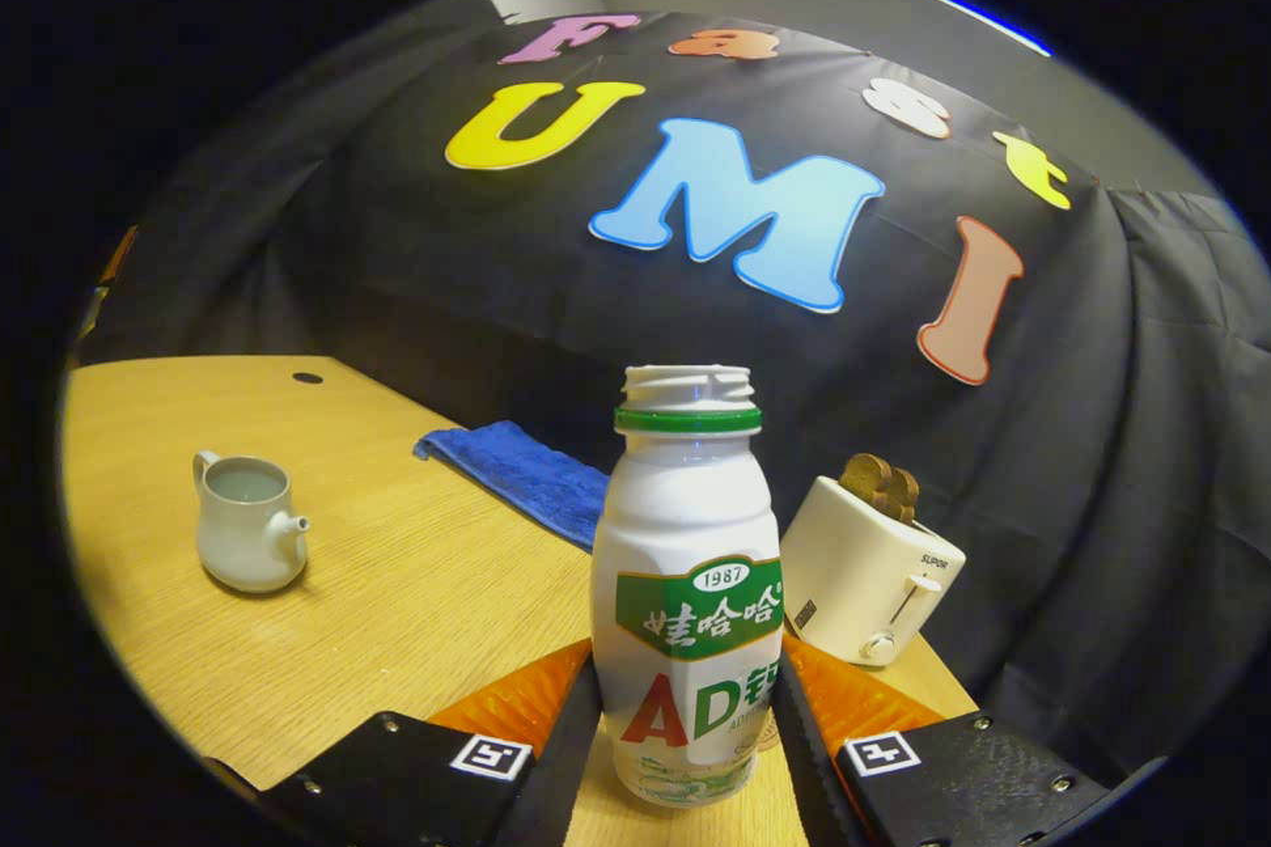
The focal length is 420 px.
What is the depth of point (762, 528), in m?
0.089
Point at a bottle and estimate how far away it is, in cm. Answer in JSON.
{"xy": [689, 588], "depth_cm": 7.9}
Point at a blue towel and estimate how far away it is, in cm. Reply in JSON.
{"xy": [550, 487], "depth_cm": 42.9}
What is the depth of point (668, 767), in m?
0.092
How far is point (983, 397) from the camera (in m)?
0.465
